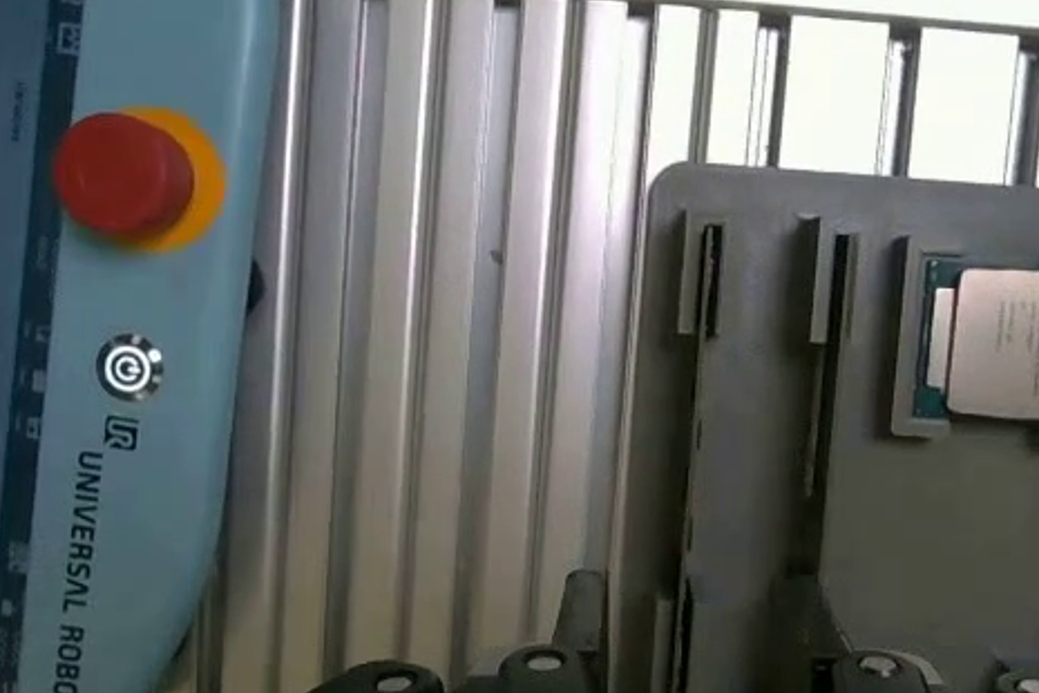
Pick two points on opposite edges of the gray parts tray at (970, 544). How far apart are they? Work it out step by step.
Real size ≈ 15.1 cm
Edge pixels: (954, 682), (988, 189)
Apparent size = √((988 - 954)² + (682 - 189)²) = 494 px
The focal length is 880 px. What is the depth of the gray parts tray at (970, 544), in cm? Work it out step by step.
Depth = focal length × real size / apparent size = 880 × 15.1 / 494 = 26.9 cm
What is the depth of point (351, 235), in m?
0.271
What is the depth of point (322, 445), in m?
0.273
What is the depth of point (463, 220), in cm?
26.9
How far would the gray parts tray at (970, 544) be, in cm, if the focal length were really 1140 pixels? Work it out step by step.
Depth = focal length × real size / apparent size = 1140 × 15.1 / 494 = 34.8 cm
